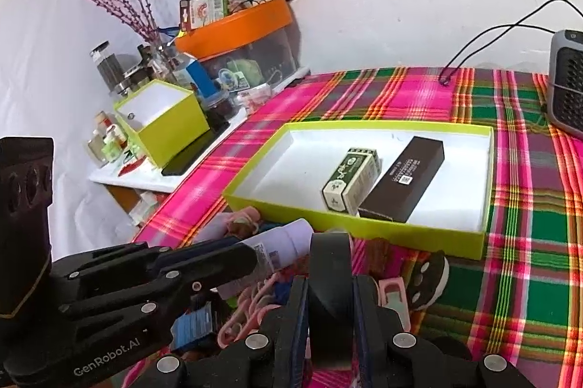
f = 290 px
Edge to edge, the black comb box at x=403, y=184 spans 40 mm.
